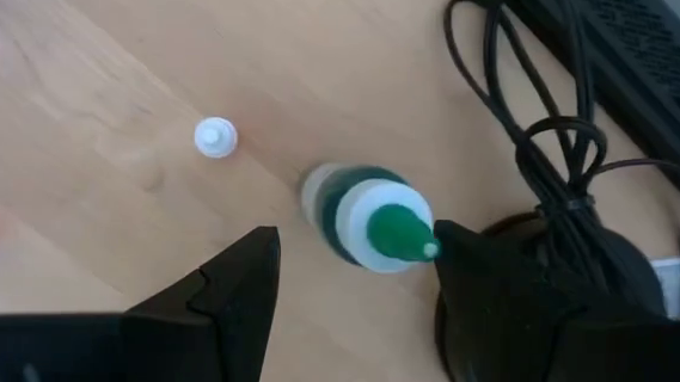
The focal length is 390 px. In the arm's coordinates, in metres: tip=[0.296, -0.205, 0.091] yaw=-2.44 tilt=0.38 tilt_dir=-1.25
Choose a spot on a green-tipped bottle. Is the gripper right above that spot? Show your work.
Green-tipped bottle: at (373, 221)
Going straight down, the gripper lands at: (359, 234)
Gap right in the picture ≈ 0.003 m
Gap up in the picture ≈ 0.004 m
Picture right, in the arm's axes = (cos(yaw), sin(yaw)) = (cos(-2.44), sin(-2.44)) = (-0.764, -0.645)
Picture up, in the arm's axes = (-sin(yaw), cos(yaw)) = (0.645, -0.764)
Move = gap right * picture right + gap up * picture up = 0.003 * (-0.764, -0.645) + 0.004 * (0.645, -0.764) = (0.000, -0.005) m
Target = tip + move = (0.296, -0.205) + (0.000, -0.005) = (0.296, -0.210) m
Length of the move = sqrt(0.000^2 + (-0.005)^2) = 0.005 m
Lined up (within 0.02 m)? 0.005 < 0.02, so yes
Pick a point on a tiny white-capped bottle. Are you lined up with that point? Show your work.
Tiny white-capped bottle: at (214, 136)
Going straight down, the gripper lands at: (359, 234)
Gap right in the picture ≈ -0.046 m
Gap up in the picture ≈ 0.030 m
Picture right, in the arm's axes = (cos(yaw), sin(yaw)) = (cos(-2.44), sin(-2.44)) = (-0.764, -0.645)
Picture up, in the arm's axes = (-sin(yaw), cos(yaw)) = (0.645, -0.764)
Move = gap right * picture right + gap up * picture up = -0.046 * (-0.764, -0.645) + 0.030 * (0.645, -0.764) = (0.054, 0.007) m
Target = tip + move = (0.296, -0.205) + (0.054, 0.007) = (0.350, -0.198) m
Length of the move = sqrt(0.054^2 + 0.007^2) = 0.054 m
Lined up (within 0.02 m)? 0.054 >= 0.02, so no
